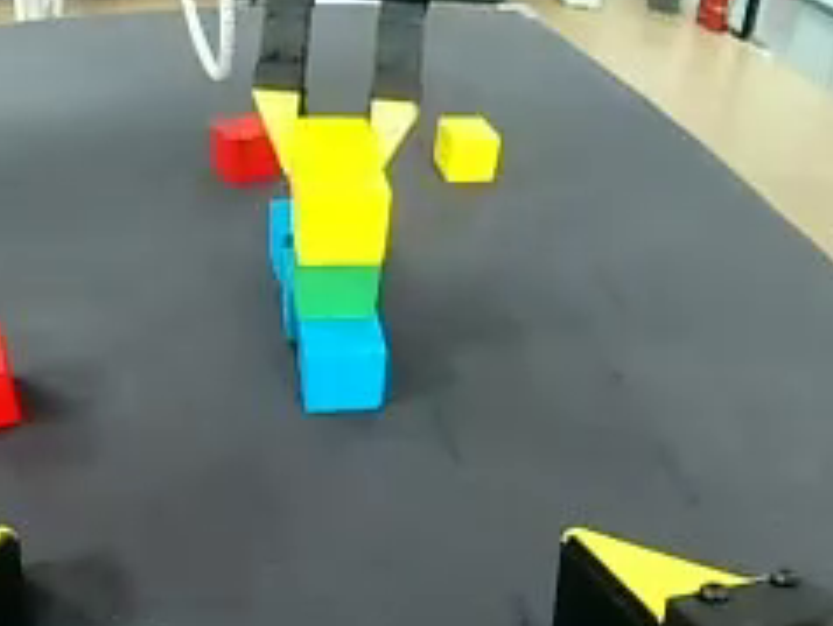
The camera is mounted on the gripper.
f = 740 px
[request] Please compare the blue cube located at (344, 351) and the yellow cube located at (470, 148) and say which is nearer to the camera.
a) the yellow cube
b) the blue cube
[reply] b
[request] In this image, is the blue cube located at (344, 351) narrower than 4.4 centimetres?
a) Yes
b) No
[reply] a
